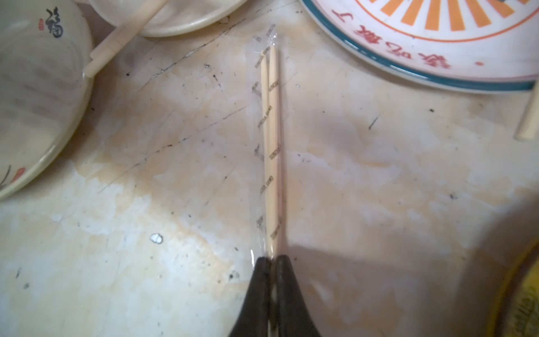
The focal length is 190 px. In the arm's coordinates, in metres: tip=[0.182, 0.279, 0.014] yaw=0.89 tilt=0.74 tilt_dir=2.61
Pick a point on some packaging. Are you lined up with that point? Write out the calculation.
Packaging: at (255, 139)
Spot straight below the gripper: (272, 273)
Gap right in the image ≈ -0.011 m
Gap up in the image ≈ 0.069 m
Image right, in the arm's axes = (cos(yaw), sin(yaw)) = (cos(0.89), sin(0.89)) = (0.629, 0.777)
Image up, in the arm's axes = (-sin(yaw), cos(yaw)) = (-0.777, 0.629)
Move = gap right · image right + gap up · image up = -0.011 · (0.629, 0.777) + 0.069 · (-0.777, 0.629) = (-0.061, 0.035) m
Goal = tip + move = (0.182, 0.279) + (-0.061, 0.035) = (0.121, 0.314) m
Distance to move = √((-0.061)² + 0.035²) = 0.070 m
Lined up (within 0.02 m)? 0.070 ≥ 0.02, so no
